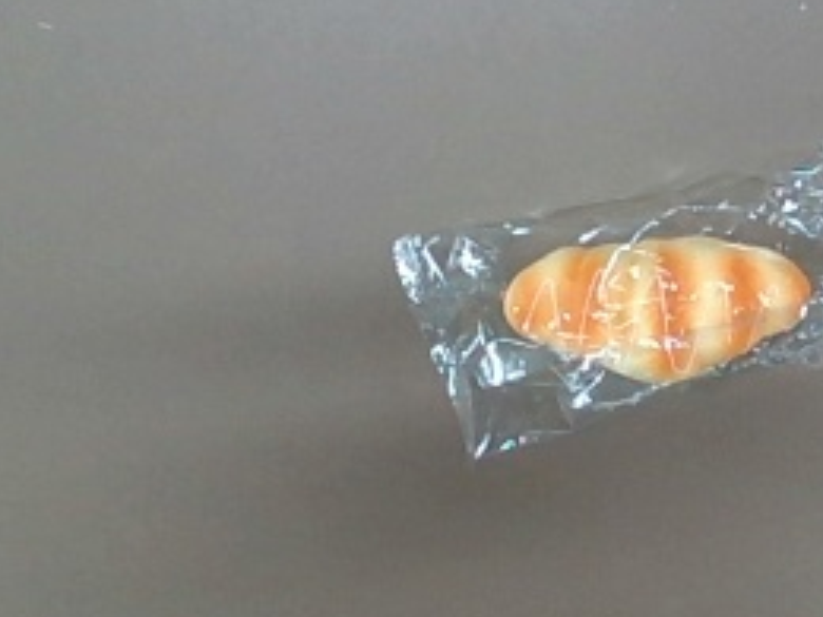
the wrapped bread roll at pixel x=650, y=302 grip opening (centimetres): 6
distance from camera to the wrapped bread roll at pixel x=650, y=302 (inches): 21
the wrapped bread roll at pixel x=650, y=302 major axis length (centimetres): 13
